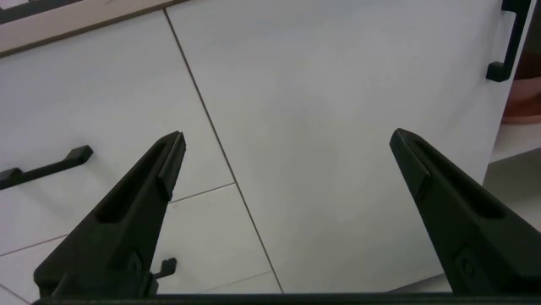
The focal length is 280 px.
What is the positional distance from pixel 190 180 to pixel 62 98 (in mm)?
157

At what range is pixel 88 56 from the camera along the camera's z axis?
10.02 inches

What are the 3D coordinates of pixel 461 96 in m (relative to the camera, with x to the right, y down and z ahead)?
(0.246, -0.079, 0.352)

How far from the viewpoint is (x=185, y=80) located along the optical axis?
28.0 centimetres

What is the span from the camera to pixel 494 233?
0.075 metres

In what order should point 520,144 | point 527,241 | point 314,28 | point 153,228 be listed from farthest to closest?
point 520,144 > point 314,28 > point 153,228 > point 527,241

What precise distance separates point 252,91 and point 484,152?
370 mm

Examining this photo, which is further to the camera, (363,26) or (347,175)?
(347,175)

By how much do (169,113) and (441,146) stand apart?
1.207 feet

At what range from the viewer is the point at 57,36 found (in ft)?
0.768

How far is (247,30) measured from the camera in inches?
10.39

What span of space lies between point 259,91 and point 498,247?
0.843ft

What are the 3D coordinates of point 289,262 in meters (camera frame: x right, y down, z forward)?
(0.033, 0.178, 0.470)

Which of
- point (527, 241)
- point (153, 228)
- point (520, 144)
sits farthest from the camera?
point (520, 144)

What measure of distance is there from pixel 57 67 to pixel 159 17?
0.108 metres

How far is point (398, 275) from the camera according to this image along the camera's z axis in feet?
1.845

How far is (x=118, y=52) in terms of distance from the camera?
257 mm

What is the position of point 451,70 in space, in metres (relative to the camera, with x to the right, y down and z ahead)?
(0.218, -0.104, 0.329)

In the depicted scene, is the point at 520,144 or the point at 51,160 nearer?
the point at 51,160

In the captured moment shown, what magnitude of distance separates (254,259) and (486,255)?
16.18 inches

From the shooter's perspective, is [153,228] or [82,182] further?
[82,182]

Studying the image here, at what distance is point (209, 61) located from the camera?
0.897 ft

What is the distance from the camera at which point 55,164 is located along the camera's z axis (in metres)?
0.286
